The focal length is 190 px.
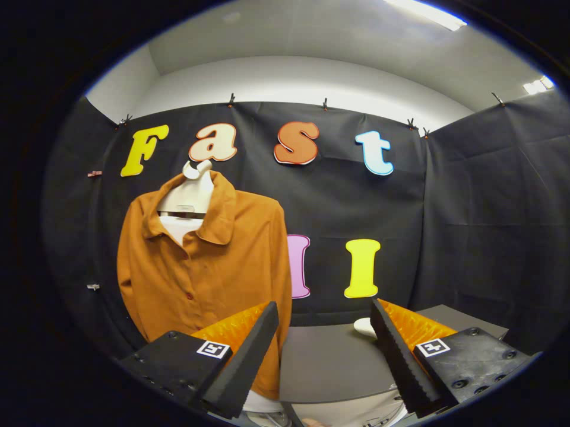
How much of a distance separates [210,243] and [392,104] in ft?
6.707

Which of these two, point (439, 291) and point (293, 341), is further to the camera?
point (439, 291)

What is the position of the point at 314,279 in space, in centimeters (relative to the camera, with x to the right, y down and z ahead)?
(12.2, 33.1, 79.6)

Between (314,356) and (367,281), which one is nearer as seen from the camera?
(314,356)

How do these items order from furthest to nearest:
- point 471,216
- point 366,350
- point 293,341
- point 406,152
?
1. point 406,152
2. point 471,216
3. point 293,341
4. point 366,350

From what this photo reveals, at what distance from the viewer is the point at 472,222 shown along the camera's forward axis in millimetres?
614

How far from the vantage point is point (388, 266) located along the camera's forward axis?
838 mm

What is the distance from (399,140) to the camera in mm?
951

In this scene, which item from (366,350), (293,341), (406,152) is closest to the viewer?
(366,350)

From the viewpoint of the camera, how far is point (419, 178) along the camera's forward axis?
3.030 ft

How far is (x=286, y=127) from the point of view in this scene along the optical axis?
2.878 ft

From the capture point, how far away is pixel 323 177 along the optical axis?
2.841 feet

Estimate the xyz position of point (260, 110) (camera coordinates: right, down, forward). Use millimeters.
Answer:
(-154, -605, 873)

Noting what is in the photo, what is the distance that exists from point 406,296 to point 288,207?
84.4 centimetres

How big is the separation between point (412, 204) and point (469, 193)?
34.7 centimetres

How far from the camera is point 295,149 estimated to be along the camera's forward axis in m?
0.865

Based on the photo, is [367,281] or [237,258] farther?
[367,281]

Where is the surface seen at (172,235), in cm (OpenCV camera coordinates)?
(-24.2, 4.9, 36.1)

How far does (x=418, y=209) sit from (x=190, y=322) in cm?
115.8

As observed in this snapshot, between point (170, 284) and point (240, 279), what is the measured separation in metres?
0.170

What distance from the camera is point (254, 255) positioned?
0.377m

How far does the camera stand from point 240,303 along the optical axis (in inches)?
13.37

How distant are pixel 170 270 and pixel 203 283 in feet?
0.274
